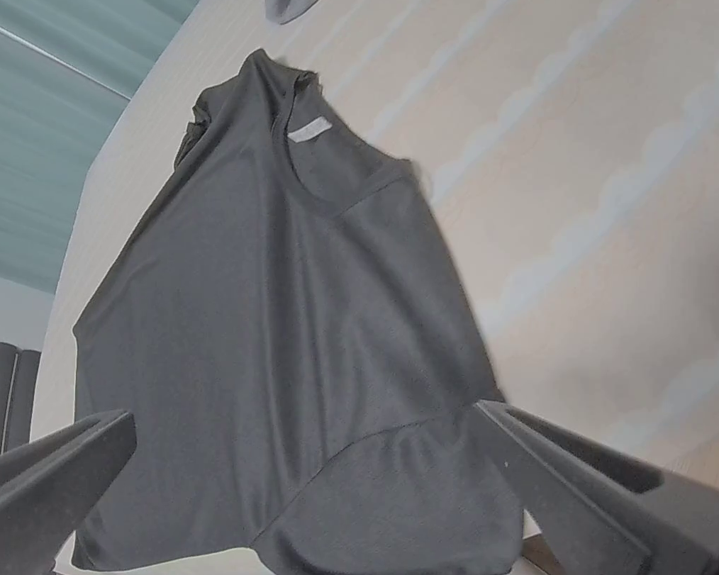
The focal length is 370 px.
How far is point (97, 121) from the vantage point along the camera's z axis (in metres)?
1.377

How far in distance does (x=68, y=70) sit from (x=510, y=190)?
74.22 inches

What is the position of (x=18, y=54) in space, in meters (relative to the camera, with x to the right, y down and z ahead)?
(-1.466, -0.983, 0.959)

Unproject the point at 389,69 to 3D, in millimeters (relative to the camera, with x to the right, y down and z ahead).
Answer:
(28, -164, 252)

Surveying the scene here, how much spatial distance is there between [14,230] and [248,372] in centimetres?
247.3

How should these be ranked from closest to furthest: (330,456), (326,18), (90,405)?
1. (330,456)
2. (326,18)
3. (90,405)

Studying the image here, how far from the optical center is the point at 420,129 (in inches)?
8.73

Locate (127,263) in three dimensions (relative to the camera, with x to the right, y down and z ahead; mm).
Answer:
(-347, -28, 486)

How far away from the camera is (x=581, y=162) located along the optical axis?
0.512ft

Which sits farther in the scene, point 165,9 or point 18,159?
point 18,159

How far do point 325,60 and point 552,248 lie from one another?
27.5 centimetres

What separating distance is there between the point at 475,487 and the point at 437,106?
209 millimetres

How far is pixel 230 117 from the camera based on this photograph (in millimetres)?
379

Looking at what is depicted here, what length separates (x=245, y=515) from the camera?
8.75 inches

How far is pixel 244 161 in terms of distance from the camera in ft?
1.115

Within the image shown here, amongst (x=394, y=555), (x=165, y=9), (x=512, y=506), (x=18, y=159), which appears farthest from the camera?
(x=18, y=159)

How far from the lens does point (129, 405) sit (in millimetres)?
365

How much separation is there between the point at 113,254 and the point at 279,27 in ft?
1.594

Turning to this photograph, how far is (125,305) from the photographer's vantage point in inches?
17.59

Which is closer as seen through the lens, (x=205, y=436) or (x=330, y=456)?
(x=330, y=456)

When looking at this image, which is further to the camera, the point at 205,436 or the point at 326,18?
the point at 326,18

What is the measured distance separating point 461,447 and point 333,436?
0.235ft

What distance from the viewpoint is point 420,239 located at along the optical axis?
0.655 ft
